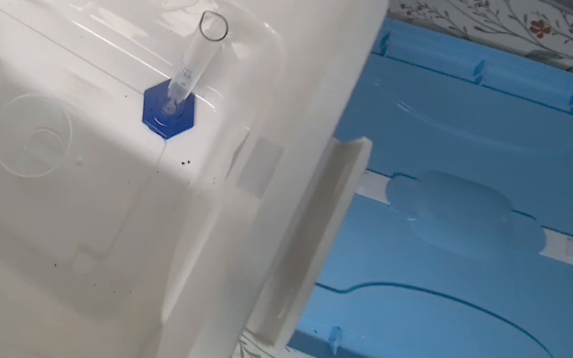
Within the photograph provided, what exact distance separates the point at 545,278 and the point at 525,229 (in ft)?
0.108

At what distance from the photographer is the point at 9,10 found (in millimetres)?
315

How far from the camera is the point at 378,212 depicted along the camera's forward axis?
1.266 ft

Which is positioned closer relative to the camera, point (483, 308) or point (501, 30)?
point (483, 308)

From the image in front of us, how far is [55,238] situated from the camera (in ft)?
0.983

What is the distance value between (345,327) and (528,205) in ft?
0.541

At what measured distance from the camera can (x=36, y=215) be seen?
0.297m

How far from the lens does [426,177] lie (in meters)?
0.405

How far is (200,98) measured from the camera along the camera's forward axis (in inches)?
13.99

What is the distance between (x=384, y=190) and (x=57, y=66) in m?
0.261

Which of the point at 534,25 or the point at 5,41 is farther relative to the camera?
the point at 534,25

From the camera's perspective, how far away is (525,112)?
0.445m

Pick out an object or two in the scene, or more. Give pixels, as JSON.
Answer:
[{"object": "slim measuring cylinder", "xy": [169, 102]}]

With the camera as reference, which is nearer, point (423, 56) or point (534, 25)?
point (423, 56)

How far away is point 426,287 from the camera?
1.271ft

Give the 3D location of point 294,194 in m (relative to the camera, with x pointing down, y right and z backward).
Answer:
(0.005, 0.001, -0.186)

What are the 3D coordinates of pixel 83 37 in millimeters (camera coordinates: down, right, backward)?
(-104, -155, -332)

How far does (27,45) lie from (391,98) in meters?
0.288
